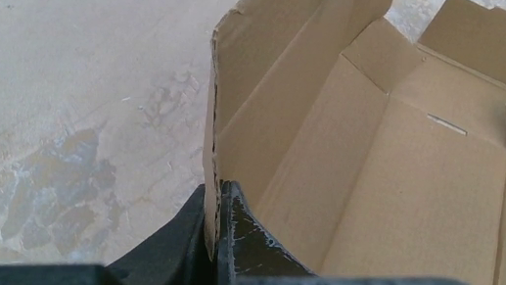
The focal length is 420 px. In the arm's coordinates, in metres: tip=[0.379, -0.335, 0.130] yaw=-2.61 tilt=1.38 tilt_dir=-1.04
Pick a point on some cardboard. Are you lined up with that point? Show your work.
Cardboard: pixel (413, 175)
Going straight down, the gripper lands at: (223, 262)
Gap right in the image ≈ 0.124 m
Gap up in the image ≈ 0.056 m
Image right, in the arm's axes = (cos(yaw), sin(yaw)) = (cos(-2.61), sin(-2.61)) = (-0.862, -0.507)
Image up, in the arm's axes = (-sin(yaw), cos(yaw)) = (0.507, -0.862)
Move = gap right × image right + gap up × image up = 0.124 × (-0.862, -0.507) + 0.056 × (0.507, -0.862) = (-0.078, -0.111) m
New position = tip + move = (0.379, -0.335) + (-0.078, -0.111) = (0.301, -0.446) m
Length of the move = √((-0.078)² + (-0.111)²) = 0.136 m
Lined up (within 0.02 m)? 0.136 ≥ 0.02, so no
